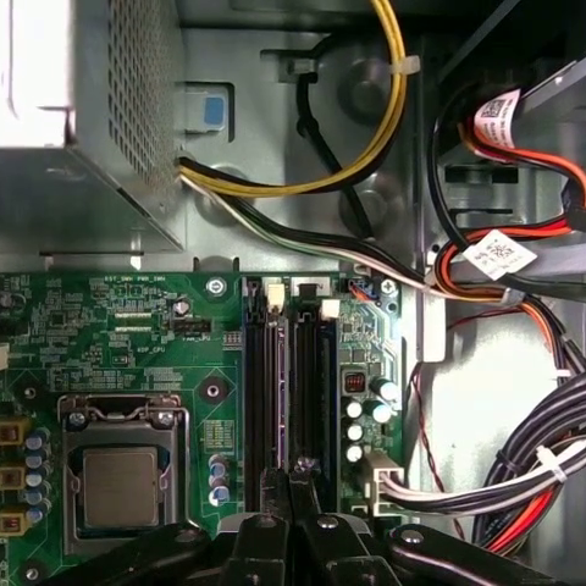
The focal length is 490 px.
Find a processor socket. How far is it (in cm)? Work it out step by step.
Location: (120, 485)
Endpoints: (120, 447), (120, 529)
Apparent size = 529 − 447 = 82 px
Actual size ≈ 3.3 cm
Distance from the camera = focal length × actual size / apparent size = 490 × 3.3 / 82 = 19.7 cm
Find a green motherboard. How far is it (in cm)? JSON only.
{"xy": [112, 331], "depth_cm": 20.1}
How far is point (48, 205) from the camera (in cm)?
10.0
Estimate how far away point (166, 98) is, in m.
0.152
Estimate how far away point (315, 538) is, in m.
0.095
